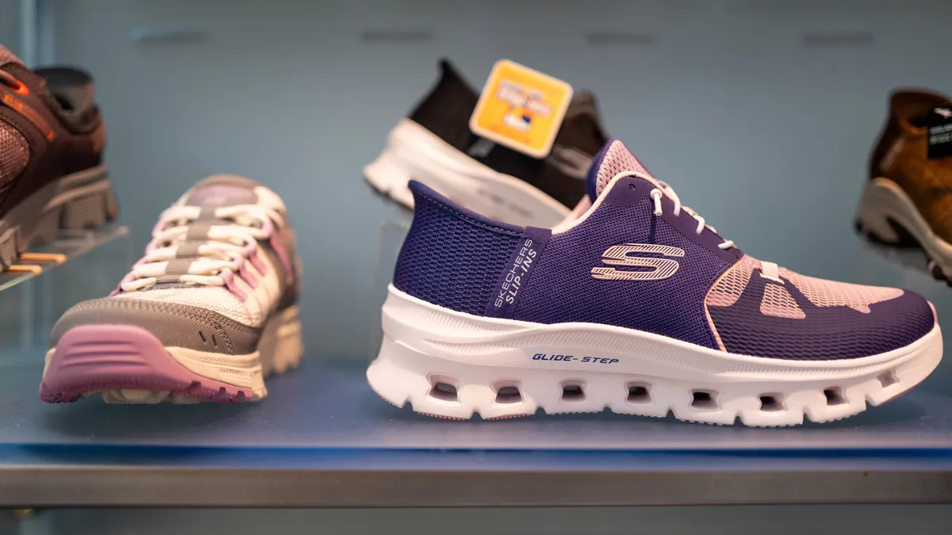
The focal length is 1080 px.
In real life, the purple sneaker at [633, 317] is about 26.4 centimeters long.
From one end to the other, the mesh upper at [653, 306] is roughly 25.5 centimeters.
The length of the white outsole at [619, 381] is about 25.9 centimeters.
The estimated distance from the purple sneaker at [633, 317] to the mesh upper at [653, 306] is 1.1 centimeters.
